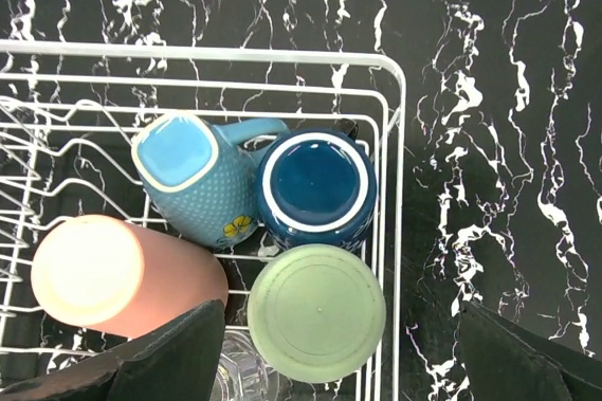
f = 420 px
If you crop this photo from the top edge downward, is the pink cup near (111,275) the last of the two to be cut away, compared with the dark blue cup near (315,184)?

Yes

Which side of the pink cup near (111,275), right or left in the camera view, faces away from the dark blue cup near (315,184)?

Left

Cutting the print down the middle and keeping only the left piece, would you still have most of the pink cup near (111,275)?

Yes

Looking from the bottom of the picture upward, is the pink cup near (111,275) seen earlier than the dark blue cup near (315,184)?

Yes

